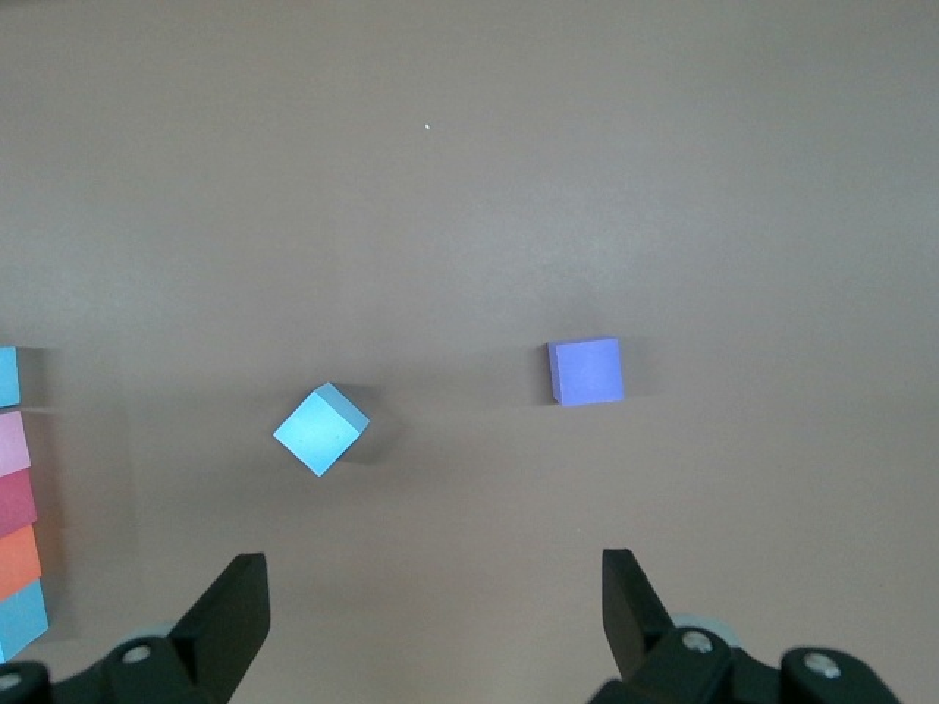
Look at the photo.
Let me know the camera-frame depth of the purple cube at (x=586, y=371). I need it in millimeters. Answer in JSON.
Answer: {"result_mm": 534}
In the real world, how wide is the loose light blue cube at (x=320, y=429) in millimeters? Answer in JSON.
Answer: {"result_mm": 74}
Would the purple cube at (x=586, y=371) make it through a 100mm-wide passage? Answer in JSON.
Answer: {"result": true}
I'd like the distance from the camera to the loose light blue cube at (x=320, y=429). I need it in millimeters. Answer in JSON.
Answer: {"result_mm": 540}
